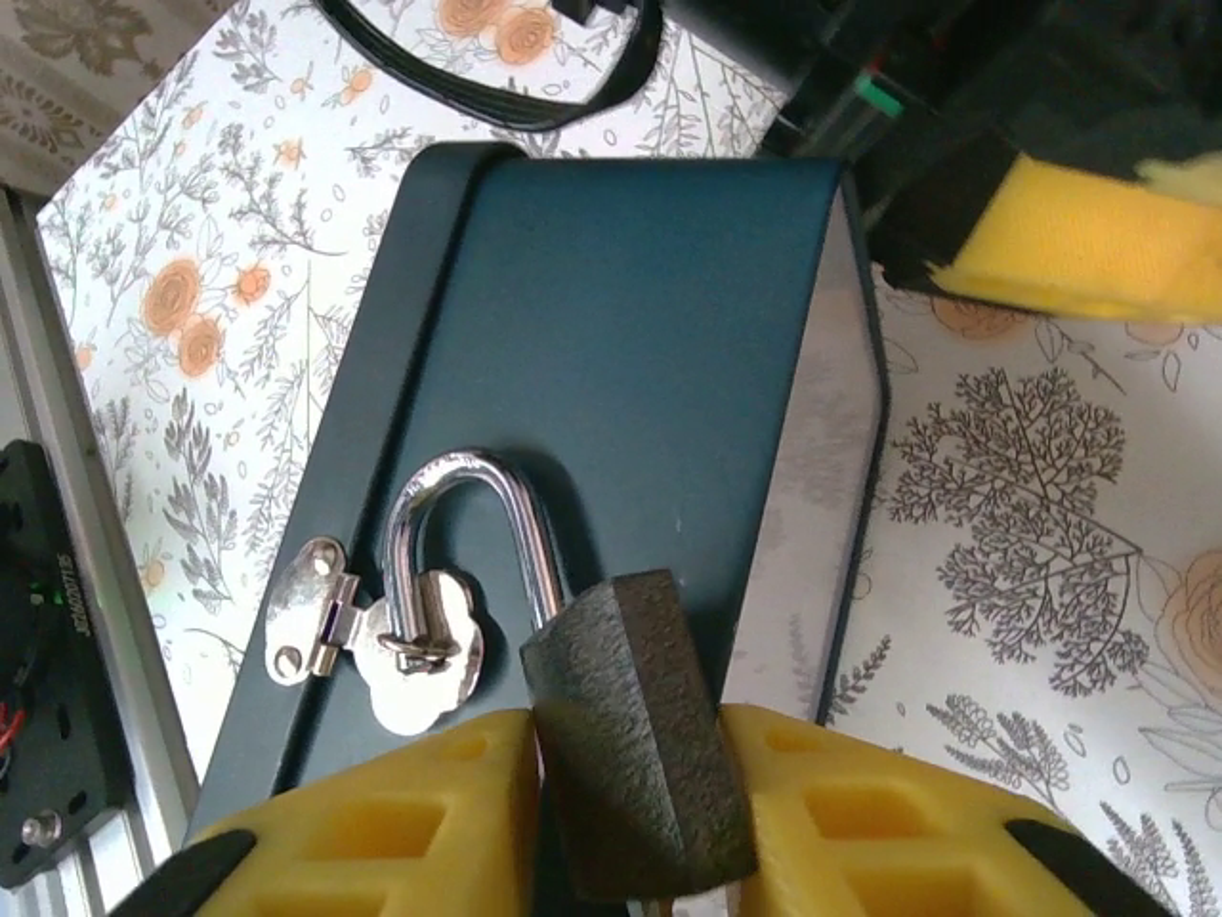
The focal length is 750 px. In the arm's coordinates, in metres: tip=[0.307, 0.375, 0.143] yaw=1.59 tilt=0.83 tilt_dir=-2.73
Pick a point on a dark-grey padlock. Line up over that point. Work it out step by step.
Dark-grey padlock: at (625, 717)
Going straight down, the gripper lands at: (626, 742)
Error right in the image ≈ 0.009 m
Error up in the image ≈ 0.003 m
Image right, in the arm's axes = (cos(yaw), sin(yaw)) = (cos(1.59), sin(1.59)) = (-0.019, 1.000)
Image up, in the arm's axes = (-sin(yaw), cos(yaw)) = (-1.000, -0.019)
Move = error right · image right + error up · image up = 0.009 · (-0.019, 1.000) + 0.003 · (-1.000, -0.019) = (-0.003, 0.009) m
New position = tip + move = (0.307, 0.375) + (-0.003, 0.009) = (0.304, 0.384) m
Length of the move = √((-0.003)² + 0.009²) = 0.009 m
Lined up before moving (within 0.02 m)? 0.009 < 0.02, so yes
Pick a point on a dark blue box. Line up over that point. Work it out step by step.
Dark blue box: at (631, 308)
Going straight down, the gripper lands at: (626, 742)
Error right in the image ≈ 0.003 m
Error up in the image ≈ 0.059 m
Image right, in the arm's axes = (cos(yaw), sin(yaw)) = (cos(1.59), sin(1.59)) = (-0.019, 1.000)
Image up, in the arm's axes = (-sin(yaw), cos(yaw)) = (-1.000, -0.019)
Move = error right · image right + error up · image up = 0.003 · (-0.019, 1.000) + 0.059 · (-1.000, -0.019) = (-0.059, 0.002) m
New position = tip + move = (0.307, 0.375) + (-0.059, 0.002) = (0.248, 0.377) m
Length of the move = √((-0.059)² + 0.002²) = 0.059 m
Lined up before moving (within 0.02 m)? 0.059 ≥ 0.02, so no
